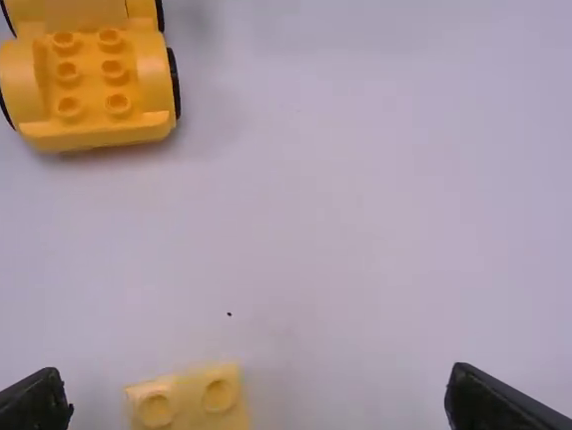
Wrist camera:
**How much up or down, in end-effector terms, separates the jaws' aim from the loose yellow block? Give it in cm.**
A correction of 1.6 centimeters down.

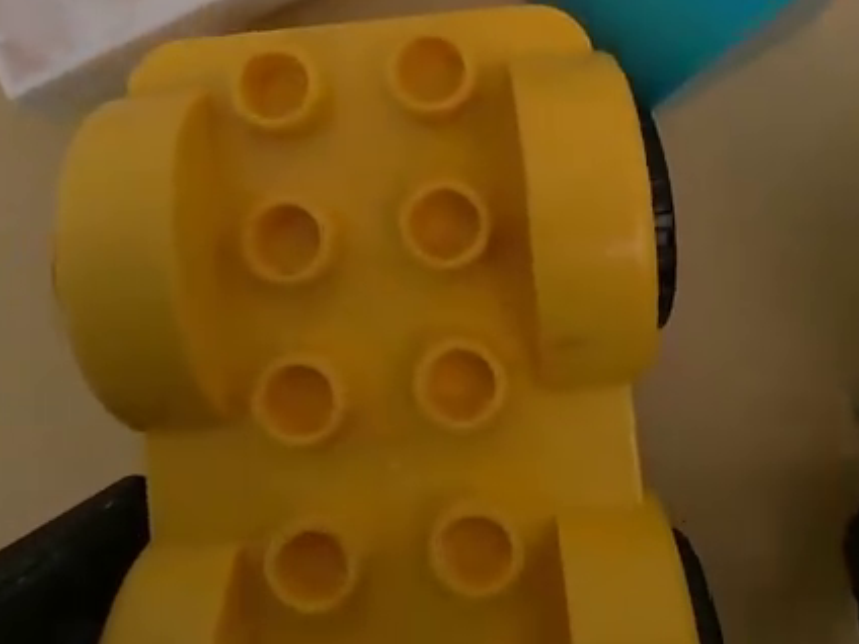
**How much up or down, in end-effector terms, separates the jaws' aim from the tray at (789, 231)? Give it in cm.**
A correction of 2.7 centimeters up.

